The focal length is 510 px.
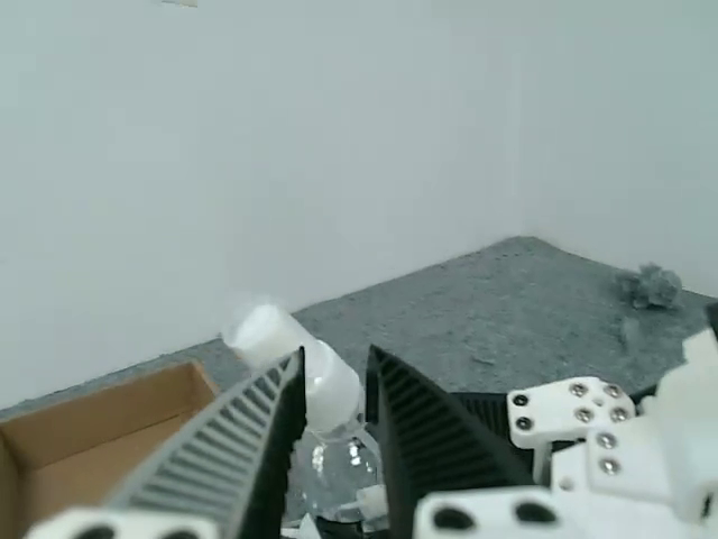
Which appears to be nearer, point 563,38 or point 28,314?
point 28,314

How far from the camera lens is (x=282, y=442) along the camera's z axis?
10.1 cm

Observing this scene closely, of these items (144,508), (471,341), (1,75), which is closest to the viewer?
(144,508)

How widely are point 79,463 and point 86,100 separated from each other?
35.6cm

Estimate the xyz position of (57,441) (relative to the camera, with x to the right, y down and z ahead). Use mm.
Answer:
(-288, 161, 488)

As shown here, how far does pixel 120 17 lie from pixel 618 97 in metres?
0.647

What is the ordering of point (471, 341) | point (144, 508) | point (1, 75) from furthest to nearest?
point (471, 341)
point (1, 75)
point (144, 508)

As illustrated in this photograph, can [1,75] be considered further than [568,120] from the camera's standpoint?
No

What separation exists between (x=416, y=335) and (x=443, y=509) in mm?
582

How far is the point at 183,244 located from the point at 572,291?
53.4 cm

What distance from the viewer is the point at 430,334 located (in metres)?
0.650

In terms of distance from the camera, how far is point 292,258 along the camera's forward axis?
2.337ft

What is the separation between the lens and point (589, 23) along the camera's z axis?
0.724 m

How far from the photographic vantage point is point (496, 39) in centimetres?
77.6

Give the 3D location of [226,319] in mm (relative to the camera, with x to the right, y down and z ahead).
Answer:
(-180, 62, 692)

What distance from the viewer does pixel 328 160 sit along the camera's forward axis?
26.99 inches

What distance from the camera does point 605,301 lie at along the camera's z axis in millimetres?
699

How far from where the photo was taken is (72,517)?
0.242 feet

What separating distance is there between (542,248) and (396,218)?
10.21 inches

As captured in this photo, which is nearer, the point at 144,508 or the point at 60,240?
the point at 144,508

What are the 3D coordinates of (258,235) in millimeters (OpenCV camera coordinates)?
(-131, -51, 669)

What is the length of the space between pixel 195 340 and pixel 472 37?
0.588m

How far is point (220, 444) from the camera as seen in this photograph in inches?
3.63
